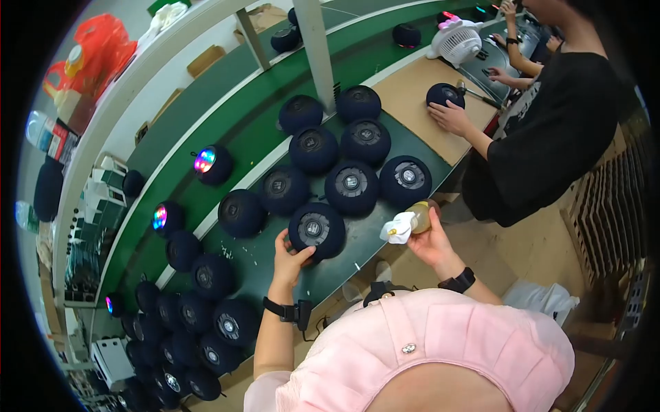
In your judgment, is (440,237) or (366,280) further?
(366,280)

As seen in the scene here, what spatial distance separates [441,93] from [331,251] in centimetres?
58.7

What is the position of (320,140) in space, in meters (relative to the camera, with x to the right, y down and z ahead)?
(-0.048, -0.174, 0.523)

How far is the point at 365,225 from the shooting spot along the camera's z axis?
0.558 meters

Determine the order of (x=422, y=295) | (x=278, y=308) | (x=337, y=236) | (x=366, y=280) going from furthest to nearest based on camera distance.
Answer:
(x=366, y=280) > (x=337, y=236) > (x=278, y=308) > (x=422, y=295)

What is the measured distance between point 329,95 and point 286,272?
0.498 meters

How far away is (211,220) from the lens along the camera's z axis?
0.588 meters

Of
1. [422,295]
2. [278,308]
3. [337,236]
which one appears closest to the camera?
[422,295]

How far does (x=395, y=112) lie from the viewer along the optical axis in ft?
2.020

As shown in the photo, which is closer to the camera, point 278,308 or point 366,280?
point 278,308

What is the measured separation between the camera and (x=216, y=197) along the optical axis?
0.625 meters

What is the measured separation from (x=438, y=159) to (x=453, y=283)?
38.4 cm

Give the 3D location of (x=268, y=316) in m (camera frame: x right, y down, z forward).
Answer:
(-0.143, 0.216, 0.366)

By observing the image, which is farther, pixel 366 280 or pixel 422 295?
pixel 366 280

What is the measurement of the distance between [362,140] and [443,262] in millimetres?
347

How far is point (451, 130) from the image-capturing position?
51.7cm

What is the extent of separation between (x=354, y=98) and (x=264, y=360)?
682mm

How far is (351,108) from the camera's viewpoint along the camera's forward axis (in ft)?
1.803

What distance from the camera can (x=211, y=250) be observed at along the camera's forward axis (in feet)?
1.885

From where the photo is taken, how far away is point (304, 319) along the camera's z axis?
0.408 metres

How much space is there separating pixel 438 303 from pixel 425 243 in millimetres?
214

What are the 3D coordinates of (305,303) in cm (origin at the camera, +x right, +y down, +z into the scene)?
(-7.3, 20.9, 42.4)

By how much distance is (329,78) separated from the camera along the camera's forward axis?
1.672 ft
